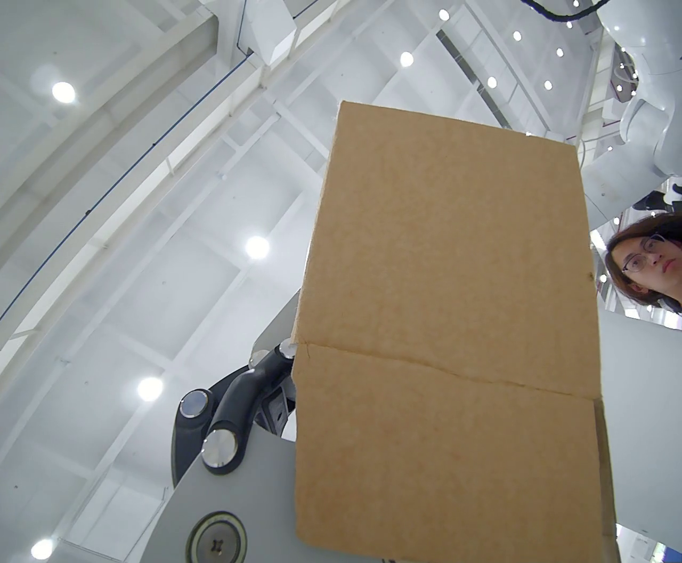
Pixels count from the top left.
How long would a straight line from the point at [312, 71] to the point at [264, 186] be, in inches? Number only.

62.4

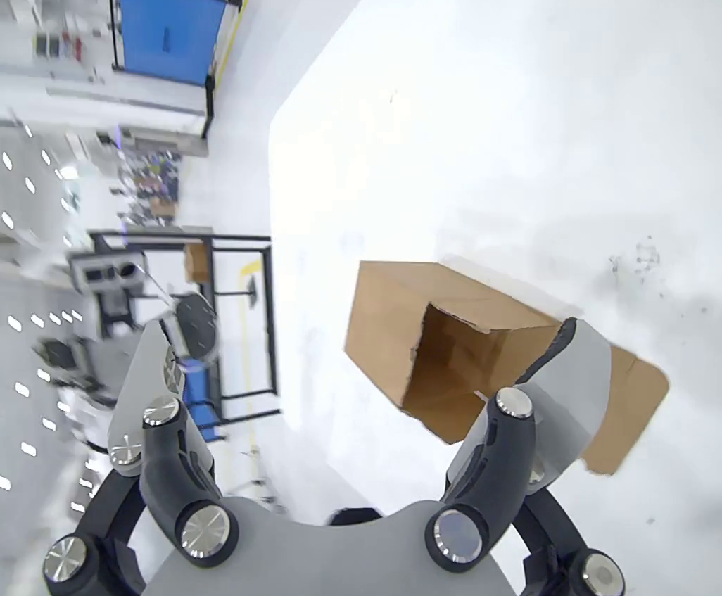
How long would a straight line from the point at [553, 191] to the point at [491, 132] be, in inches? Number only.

2.8

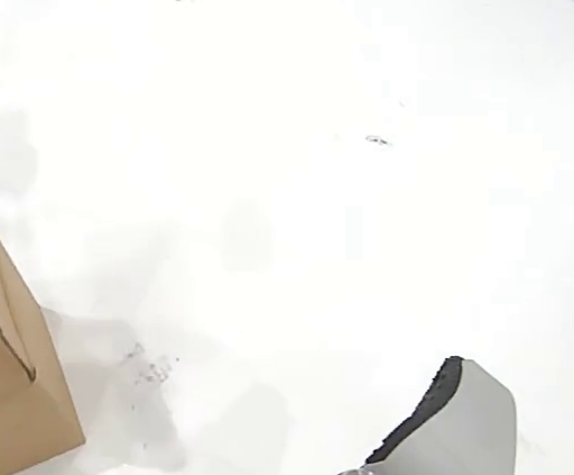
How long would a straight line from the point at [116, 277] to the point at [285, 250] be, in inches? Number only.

3.4

